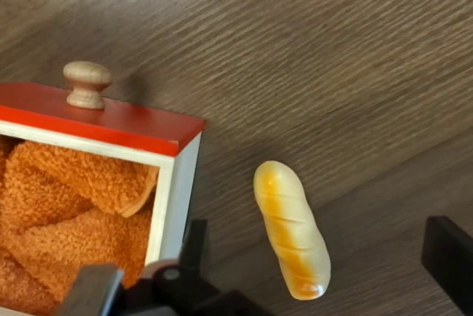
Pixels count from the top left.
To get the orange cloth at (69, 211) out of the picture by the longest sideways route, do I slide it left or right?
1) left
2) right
2
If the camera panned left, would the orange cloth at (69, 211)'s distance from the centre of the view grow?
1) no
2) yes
1
